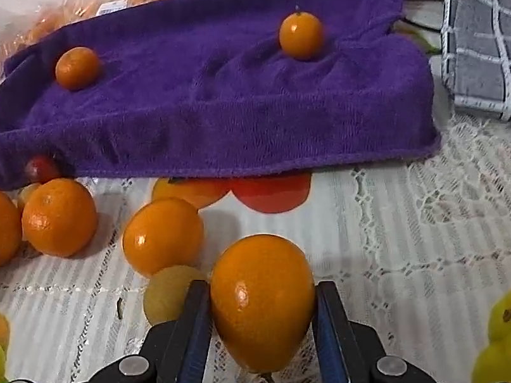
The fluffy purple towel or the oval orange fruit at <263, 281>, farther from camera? The fluffy purple towel
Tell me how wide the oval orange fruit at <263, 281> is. 28 mm
